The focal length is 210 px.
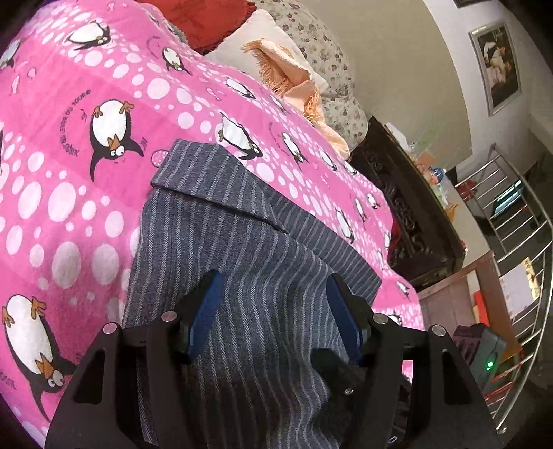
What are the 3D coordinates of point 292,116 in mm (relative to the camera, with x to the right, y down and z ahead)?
(33, -204, 361)

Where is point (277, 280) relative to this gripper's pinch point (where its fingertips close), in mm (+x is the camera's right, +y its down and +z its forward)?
(2, 2, 8)

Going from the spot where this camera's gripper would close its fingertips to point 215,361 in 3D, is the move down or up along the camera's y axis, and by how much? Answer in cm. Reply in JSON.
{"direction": "down", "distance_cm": 3.9}

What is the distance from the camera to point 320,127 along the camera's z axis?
0.581 meters

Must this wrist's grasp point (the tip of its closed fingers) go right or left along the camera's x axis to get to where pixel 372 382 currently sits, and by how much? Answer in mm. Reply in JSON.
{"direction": "right", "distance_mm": 29}

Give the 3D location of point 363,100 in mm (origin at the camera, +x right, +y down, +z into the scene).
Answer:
(495, -696, 962)

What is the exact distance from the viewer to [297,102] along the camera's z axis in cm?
55.4

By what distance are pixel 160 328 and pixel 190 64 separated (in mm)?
281

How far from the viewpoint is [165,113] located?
13.4cm

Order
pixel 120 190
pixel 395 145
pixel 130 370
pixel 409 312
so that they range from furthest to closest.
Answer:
1. pixel 395 145
2. pixel 409 312
3. pixel 120 190
4. pixel 130 370

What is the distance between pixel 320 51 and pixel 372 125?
594 millimetres

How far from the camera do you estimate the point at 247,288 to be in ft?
0.418

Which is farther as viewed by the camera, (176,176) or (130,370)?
(176,176)

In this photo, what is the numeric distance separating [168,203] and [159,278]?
4.4 cm

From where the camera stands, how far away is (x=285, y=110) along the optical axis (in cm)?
35.5

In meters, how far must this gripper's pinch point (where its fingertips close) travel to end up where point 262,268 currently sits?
0.011

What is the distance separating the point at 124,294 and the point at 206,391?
0.229 ft

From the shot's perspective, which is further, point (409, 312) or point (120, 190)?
point (409, 312)

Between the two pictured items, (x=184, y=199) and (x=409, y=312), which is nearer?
(x=184, y=199)

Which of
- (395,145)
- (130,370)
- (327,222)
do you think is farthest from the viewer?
(395,145)

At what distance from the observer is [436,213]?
0.691 metres

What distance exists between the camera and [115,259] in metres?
0.096

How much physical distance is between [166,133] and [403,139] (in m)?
1.328

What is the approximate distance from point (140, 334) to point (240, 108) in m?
0.236

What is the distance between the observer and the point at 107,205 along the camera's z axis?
100 millimetres

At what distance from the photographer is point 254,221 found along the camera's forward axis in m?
0.130

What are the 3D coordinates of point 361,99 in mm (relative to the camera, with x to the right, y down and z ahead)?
(476, -696, 956)
